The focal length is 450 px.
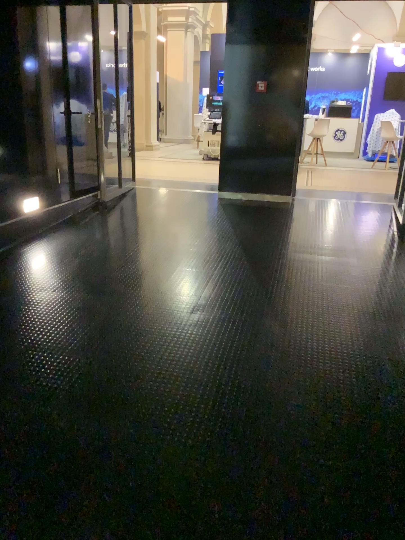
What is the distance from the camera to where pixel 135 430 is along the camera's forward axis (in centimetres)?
206

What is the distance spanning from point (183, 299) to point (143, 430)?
1342 mm

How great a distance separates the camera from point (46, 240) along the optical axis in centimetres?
440

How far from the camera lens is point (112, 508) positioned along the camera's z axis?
1657mm

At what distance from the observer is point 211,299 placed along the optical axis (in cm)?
330

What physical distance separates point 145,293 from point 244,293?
29.4 inches

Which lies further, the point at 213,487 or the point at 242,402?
the point at 242,402

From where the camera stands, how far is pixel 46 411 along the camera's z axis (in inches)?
84.4

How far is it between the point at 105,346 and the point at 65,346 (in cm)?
24

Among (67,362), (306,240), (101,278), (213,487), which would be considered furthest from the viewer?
(306,240)

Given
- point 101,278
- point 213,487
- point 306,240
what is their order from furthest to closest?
1. point 306,240
2. point 101,278
3. point 213,487

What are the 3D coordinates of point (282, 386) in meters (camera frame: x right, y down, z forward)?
(0.43, 0.65, 2.38)

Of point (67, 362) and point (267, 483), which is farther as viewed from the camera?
point (67, 362)

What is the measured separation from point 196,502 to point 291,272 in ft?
7.73

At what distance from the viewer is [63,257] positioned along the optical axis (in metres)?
4.01

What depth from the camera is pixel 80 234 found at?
15.0 feet

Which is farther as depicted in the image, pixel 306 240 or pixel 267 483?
pixel 306 240

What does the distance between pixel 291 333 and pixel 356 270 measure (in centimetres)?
128

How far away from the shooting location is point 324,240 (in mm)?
4520

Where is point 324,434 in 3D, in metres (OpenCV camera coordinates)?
(0.56, 0.78, 2.06)

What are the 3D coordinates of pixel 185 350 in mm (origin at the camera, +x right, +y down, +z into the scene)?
(-96, 514, 2686)

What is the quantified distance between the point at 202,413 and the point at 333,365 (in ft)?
2.82

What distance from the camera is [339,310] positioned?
3.17 meters
